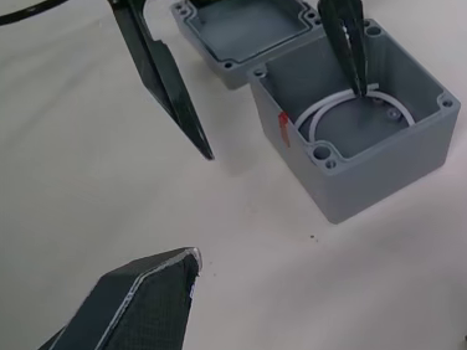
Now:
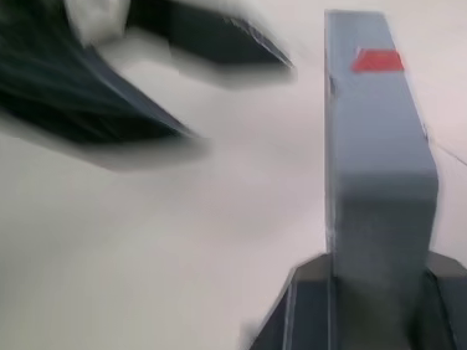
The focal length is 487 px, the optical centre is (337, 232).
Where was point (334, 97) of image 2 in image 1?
moved
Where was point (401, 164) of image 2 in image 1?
moved
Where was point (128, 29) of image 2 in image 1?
out of view
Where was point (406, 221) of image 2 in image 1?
moved
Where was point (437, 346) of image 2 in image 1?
on the gripper
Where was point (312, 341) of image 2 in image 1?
on the gripper
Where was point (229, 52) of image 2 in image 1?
out of view
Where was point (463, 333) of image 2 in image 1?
on the gripper
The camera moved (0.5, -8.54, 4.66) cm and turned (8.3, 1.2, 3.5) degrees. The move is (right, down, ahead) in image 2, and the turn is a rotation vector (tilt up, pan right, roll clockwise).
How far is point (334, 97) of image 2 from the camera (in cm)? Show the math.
Same point in image 1: it moved, so can't triangulate
Estimated depth ≈ 8.9 cm
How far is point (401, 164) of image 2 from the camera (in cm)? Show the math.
Same point in image 1: it moved, so can't triangulate
Estimated depth ≈ 7.3 cm
